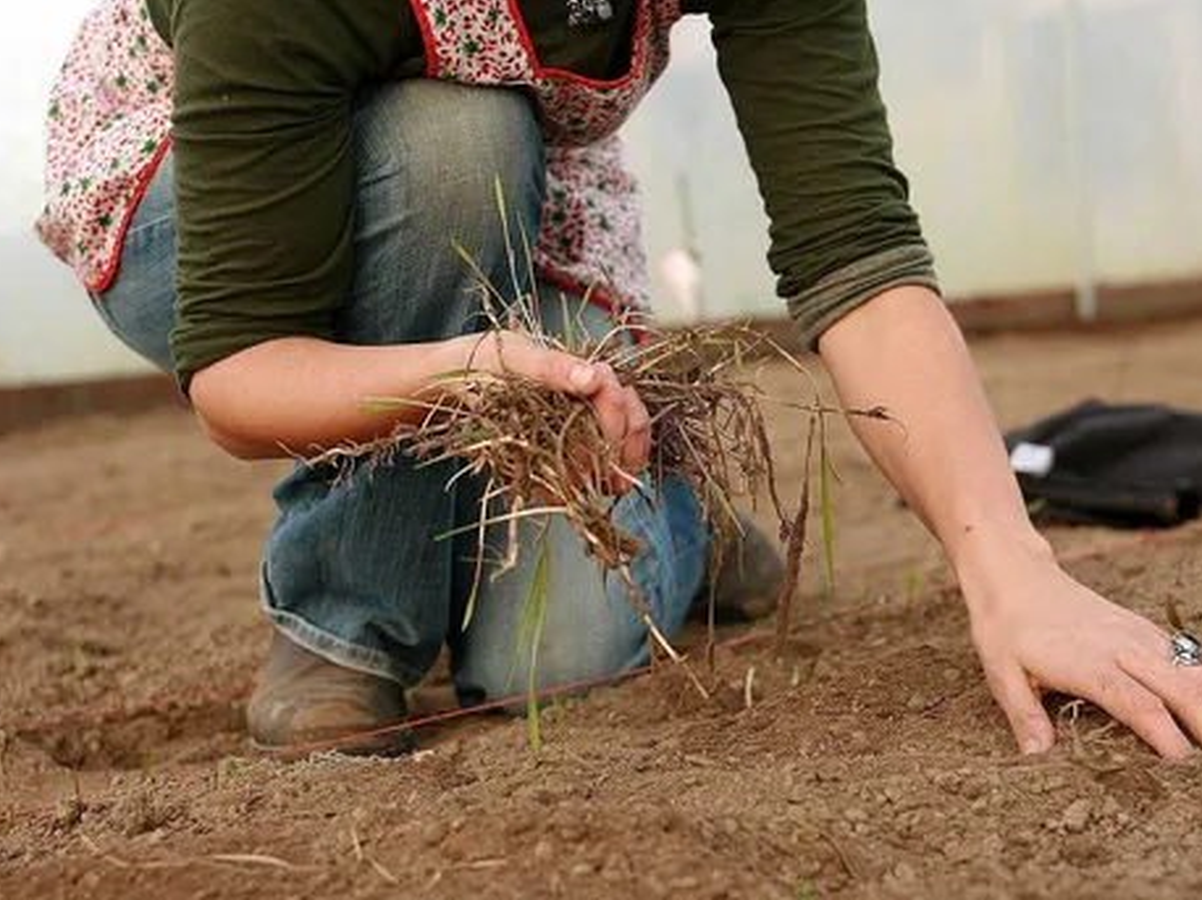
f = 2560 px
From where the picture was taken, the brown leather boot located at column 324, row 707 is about 1.8 m away.
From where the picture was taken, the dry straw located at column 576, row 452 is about 1.5 m away.
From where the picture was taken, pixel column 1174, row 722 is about 1.5 m away.
